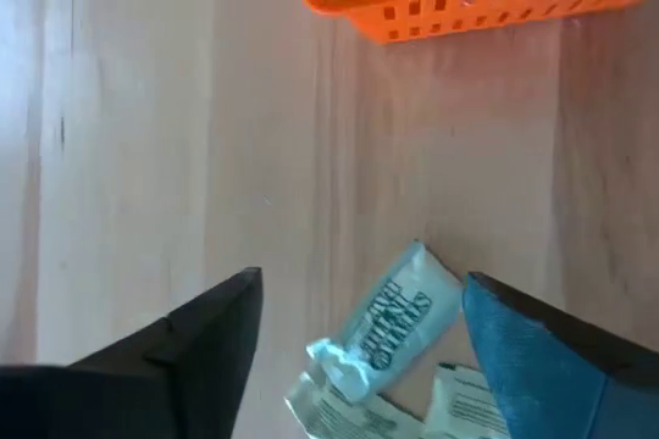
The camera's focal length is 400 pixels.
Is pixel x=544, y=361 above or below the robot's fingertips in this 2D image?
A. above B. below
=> B. below
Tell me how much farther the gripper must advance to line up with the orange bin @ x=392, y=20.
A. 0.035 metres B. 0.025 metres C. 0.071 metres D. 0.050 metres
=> A. 0.035 metres
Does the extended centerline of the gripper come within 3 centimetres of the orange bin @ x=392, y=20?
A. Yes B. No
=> B. No
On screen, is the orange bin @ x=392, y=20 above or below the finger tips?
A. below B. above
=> B. above
